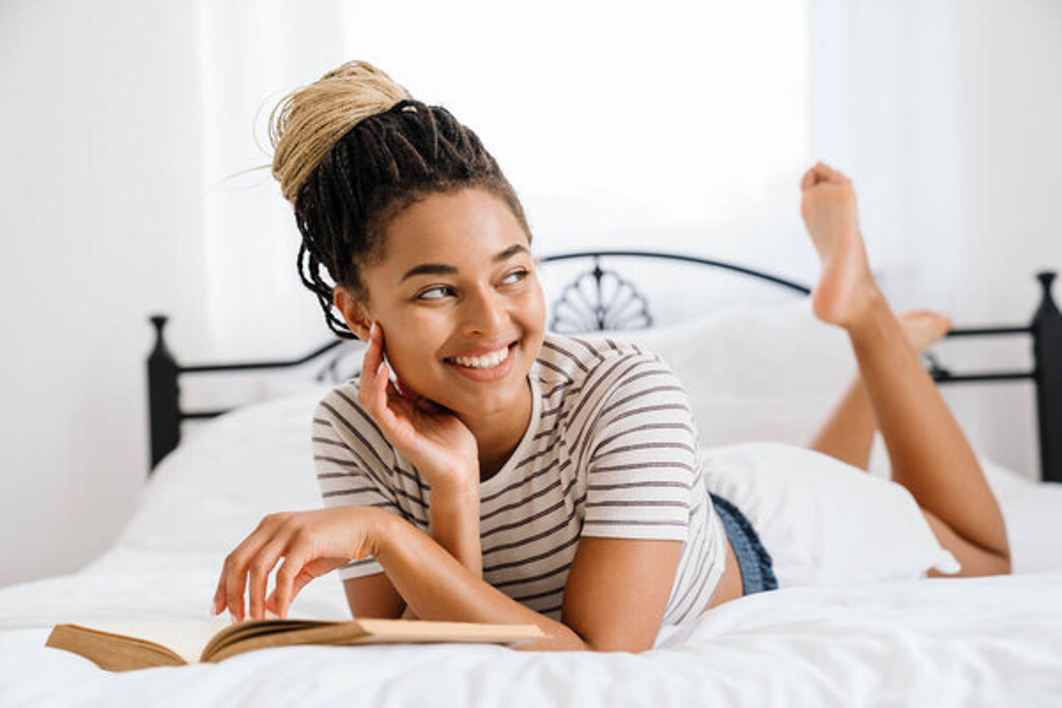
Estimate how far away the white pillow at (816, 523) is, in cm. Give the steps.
Endpoints: (704, 452), (958, 570)
Actual size: about 39.6 cm
Size in pixels = sqrt((958 - 704)^2 + (570 - 452)^2) = 280 px
Focal length: about 1030 px
Distance from the camera = focal length * actual size / size in pixels = 1030 * 39.6 / 280 = 145.7 cm
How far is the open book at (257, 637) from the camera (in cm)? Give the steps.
Endpoints: (47, 647), (539, 631)
Actual size: about 36.4 cm
Size in pixels = sqrt((539 - 47)^2 + (647 - 631)^2) = 492 px
Distance from the camera = focal length * actual size / size in pixels = 1030 * 36.4 / 492 = 76.2 cm
